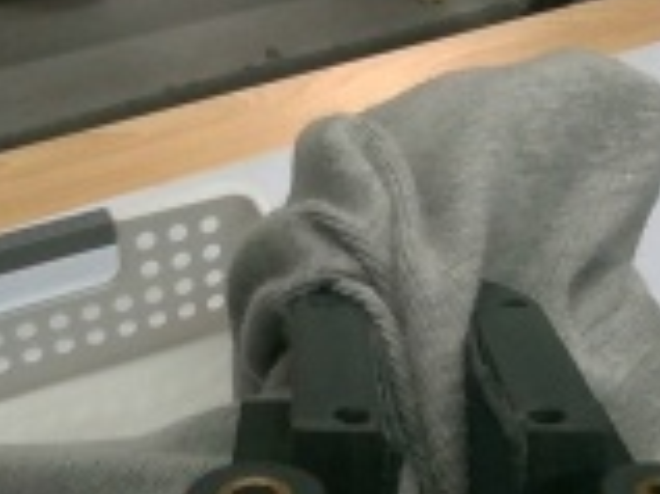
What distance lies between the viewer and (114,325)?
1.369ft

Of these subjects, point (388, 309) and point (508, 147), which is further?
point (508, 147)

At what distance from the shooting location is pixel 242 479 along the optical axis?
0.073m

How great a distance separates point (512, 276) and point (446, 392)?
0.033 meters

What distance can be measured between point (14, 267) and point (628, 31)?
0.550 metres

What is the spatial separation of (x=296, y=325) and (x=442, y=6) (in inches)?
79.37

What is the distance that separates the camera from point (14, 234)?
376mm

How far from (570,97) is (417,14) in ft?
6.365

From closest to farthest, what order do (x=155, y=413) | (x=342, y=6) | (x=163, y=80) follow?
(x=155, y=413) < (x=163, y=80) < (x=342, y=6)

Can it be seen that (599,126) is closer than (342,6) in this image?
Yes

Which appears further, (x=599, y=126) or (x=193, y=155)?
(x=193, y=155)

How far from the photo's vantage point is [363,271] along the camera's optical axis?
0.106 metres

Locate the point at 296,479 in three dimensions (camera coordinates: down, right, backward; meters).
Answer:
(0.019, -0.003, -0.073)

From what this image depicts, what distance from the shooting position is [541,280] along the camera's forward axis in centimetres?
12.4

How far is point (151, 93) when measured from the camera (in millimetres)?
1741

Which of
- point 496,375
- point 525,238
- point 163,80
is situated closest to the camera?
point 496,375

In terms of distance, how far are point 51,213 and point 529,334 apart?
485mm

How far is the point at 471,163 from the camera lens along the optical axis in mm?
123

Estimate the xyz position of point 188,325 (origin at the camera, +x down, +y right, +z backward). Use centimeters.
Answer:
(3.9, -6.8, -43.6)

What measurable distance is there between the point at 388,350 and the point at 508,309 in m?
0.016

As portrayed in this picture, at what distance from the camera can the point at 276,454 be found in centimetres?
8.5

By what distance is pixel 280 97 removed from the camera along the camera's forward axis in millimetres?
641

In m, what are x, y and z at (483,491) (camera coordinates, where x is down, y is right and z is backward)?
(0.024, 0.015, -0.088)
